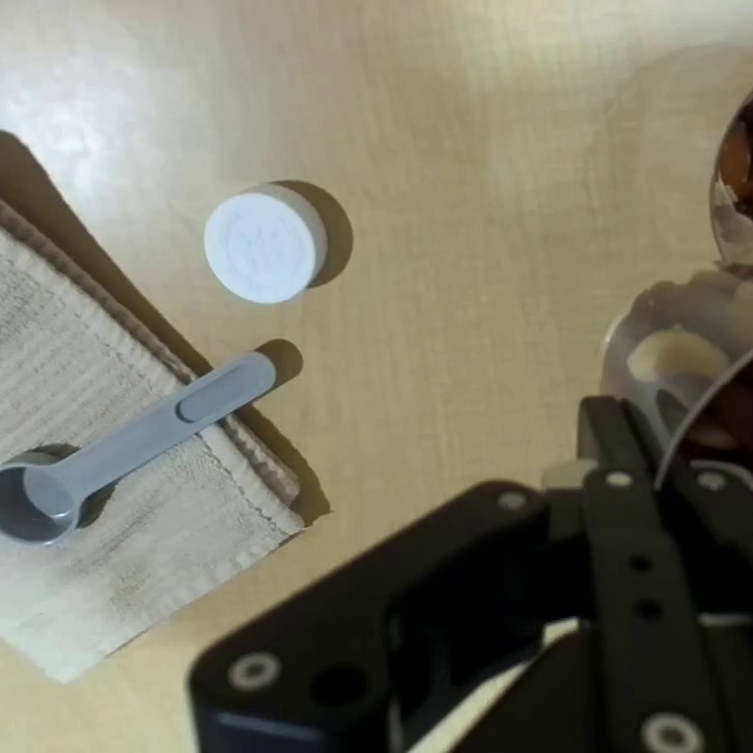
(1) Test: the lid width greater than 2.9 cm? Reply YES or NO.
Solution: YES
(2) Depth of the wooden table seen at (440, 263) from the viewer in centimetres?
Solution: 31.0 cm
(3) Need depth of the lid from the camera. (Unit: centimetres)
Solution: 29.3 cm
